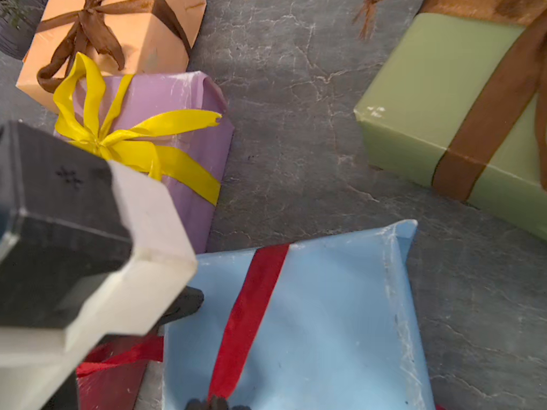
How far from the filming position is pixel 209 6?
37.4 cm

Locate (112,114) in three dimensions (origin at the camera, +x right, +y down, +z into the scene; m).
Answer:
(-0.122, -0.064, 0.257)

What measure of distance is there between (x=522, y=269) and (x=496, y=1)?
0.451 ft

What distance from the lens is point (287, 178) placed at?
29.6 centimetres

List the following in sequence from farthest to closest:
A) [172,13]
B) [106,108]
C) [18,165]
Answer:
[172,13]
[106,108]
[18,165]

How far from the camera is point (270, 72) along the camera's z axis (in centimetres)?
32.9

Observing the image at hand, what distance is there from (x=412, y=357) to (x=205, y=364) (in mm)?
100

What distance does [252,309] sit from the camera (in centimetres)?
19.3

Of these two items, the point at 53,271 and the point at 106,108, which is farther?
the point at 106,108

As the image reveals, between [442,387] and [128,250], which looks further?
[442,387]

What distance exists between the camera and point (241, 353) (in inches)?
7.39

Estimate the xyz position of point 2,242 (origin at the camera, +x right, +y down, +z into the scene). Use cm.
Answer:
(-4.3, 0.6, 5.0)

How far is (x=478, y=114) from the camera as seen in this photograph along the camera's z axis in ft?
0.678

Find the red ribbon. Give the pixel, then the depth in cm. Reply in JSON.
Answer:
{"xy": [247, 315], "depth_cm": 19.3}

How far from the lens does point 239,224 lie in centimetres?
29.6

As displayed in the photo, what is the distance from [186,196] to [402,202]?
148 millimetres

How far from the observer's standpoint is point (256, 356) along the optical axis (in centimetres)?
18.6

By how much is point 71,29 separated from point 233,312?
0.959 ft
